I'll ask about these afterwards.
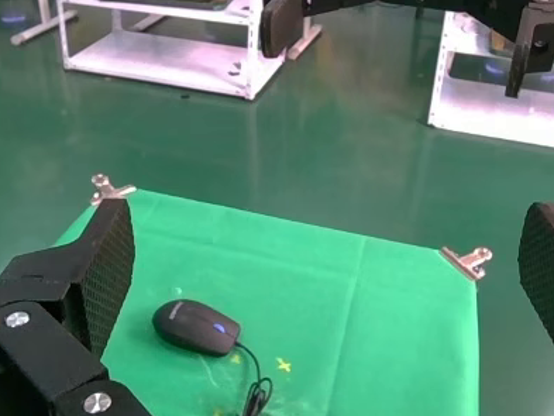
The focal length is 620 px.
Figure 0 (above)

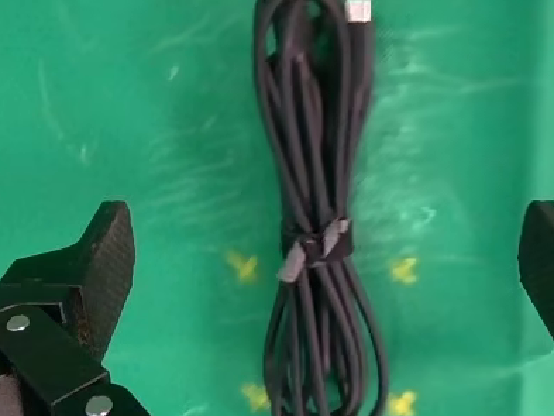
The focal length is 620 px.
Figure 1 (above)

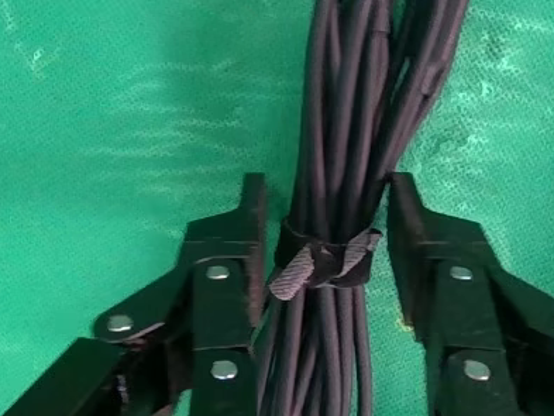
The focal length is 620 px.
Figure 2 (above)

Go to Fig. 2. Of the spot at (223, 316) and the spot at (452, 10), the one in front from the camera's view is the spot at (223, 316).
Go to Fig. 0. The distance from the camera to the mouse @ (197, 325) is 0.68 metres.
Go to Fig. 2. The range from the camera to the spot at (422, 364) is 0.19 metres.
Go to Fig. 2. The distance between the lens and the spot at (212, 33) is 0.16 metres.
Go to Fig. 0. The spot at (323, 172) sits 2.34 metres from the camera.
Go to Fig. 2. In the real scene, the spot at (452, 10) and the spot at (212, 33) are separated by 0.06 metres, point to point.
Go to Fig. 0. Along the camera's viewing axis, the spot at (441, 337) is 0.72 metres out.
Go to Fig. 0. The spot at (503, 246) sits 2.02 metres from the camera.
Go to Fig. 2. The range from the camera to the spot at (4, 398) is 0.20 metres.
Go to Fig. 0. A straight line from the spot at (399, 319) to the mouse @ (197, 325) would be 0.24 metres long.
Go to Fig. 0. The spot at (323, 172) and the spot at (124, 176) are 0.74 metres apart.
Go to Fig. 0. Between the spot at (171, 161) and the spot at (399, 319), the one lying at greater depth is the spot at (171, 161).
